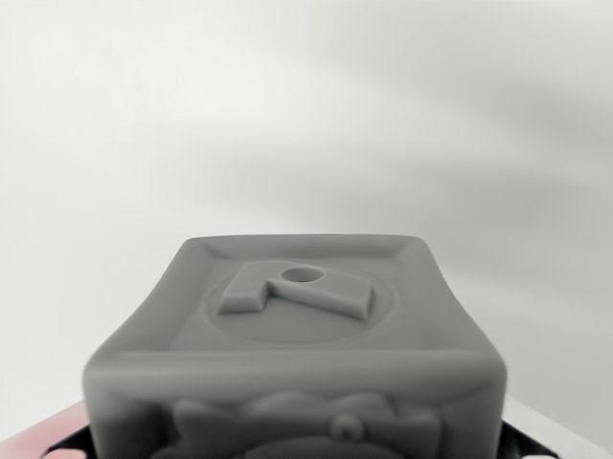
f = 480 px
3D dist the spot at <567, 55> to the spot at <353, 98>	10.8 centimetres
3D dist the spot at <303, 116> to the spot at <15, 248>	17.8 centimetres
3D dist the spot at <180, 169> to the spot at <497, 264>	18.4 centimetres
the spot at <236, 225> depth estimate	27.1 centimetres
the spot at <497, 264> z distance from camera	27.6 centimetres
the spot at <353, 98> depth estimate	25.1 centimetres
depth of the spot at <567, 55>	24.5 centimetres
